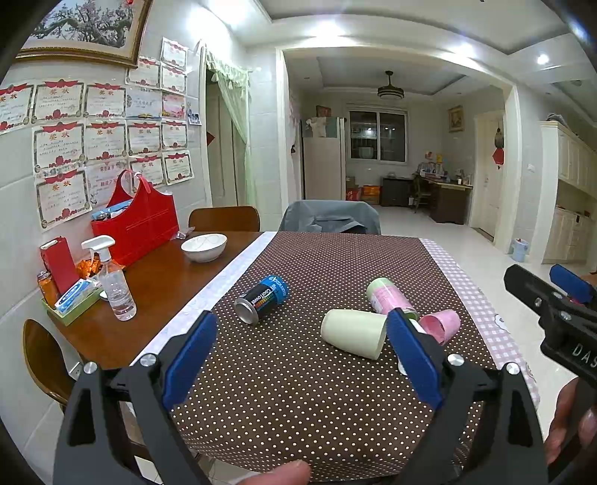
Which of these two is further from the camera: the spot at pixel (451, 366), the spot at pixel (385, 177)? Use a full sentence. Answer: Between the spot at pixel (451, 366) and the spot at pixel (385, 177), the one lying at greater depth is the spot at pixel (385, 177).
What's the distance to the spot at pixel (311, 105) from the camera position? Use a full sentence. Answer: The spot at pixel (311, 105) lies at roughly 4.04 meters from the camera.
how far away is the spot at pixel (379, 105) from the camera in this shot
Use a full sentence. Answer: Measured from the camera, the spot at pixel (379, 105) is 4.16 meters away.
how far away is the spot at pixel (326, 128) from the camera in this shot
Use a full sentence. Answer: From the viewpoint of this photo, the spot at pixel (326, 128) is 3.51 meters away.
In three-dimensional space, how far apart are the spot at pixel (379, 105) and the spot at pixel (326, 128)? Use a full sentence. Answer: Measured in 3D, the distance from the spot at pixel (379, 105) to the spot at pixel (326, 128) is 1.87 meters.
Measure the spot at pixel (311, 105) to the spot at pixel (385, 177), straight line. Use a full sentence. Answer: The 3D distance between the spot at pixel (311, 105) and the spot at pixel (385, 177) comes to 2.23 meters.
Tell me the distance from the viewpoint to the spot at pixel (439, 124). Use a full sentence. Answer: From the viewpoint of this photo, the spot at pixel (439, 124) is 3.93 meters away.
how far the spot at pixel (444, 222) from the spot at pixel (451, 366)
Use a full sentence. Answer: The 3D distance between the spot at pixel (444, 222) and the spot at pixel (451, 366) comes to 4.29 meters.
